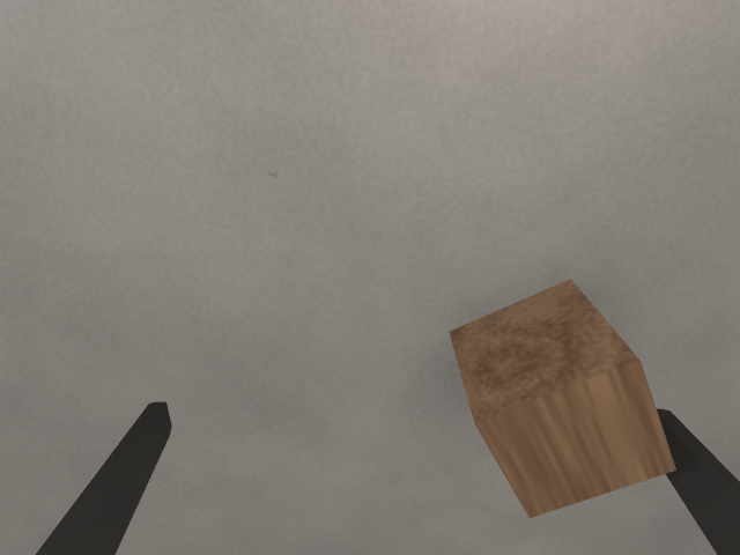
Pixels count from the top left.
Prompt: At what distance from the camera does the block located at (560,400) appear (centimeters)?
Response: 6.8 cm

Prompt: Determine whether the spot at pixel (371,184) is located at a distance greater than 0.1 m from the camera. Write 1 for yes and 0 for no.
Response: 0

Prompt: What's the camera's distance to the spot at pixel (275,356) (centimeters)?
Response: 9.5 cm

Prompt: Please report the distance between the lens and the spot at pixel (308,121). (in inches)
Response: 2.9 in

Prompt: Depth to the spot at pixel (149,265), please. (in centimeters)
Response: 8.5 cm

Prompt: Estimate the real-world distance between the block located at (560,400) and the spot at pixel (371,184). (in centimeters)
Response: 4.4 cm

